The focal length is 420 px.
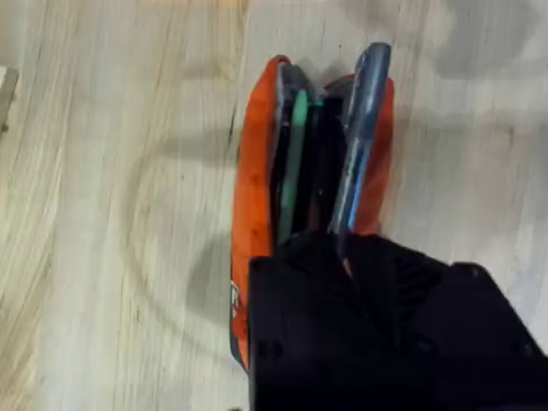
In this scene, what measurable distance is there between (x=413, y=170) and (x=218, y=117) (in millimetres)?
158

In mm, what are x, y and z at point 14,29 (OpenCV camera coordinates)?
(-218, -148, 334)

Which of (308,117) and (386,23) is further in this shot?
(386,23)

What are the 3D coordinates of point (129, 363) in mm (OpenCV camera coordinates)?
(-121, 133, 339)

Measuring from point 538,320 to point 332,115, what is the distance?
0.722 feet

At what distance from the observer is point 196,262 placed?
1.100ft

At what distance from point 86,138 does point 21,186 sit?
71 millimetres

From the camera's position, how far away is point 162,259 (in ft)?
1.102

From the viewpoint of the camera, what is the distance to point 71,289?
33.8 cm

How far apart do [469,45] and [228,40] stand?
0.600ft

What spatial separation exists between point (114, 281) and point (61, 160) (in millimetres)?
111

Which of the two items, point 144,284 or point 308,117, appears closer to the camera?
point 308,117

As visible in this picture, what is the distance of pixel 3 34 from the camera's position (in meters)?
0.335

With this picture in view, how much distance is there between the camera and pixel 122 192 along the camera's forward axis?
335mm

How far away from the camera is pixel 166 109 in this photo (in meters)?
0.333

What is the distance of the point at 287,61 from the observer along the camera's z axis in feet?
0.886

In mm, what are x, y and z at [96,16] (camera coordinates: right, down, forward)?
(-146, -155, 332)

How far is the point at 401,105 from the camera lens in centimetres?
32.9

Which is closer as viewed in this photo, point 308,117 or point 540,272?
point 308,117

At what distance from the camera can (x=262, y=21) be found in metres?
0.330

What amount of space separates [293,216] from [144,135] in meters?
0.143
